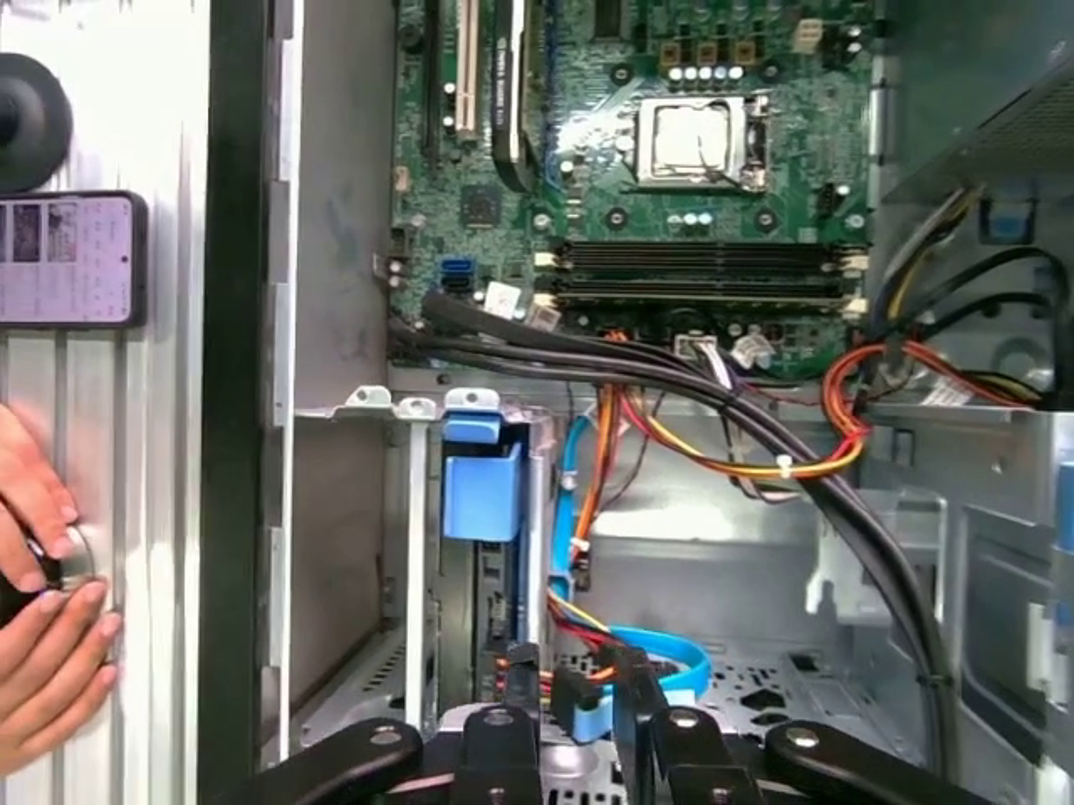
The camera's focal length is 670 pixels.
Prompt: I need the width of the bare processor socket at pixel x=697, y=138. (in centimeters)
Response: Roughly 6.5 centimeters

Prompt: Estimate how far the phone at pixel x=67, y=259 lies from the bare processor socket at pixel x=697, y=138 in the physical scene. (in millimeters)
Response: Roughly 368 millimeters

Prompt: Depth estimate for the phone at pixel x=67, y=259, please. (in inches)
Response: Roughly 15.3 inches

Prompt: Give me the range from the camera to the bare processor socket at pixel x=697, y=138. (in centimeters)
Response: Roughly 33.7 centimeters

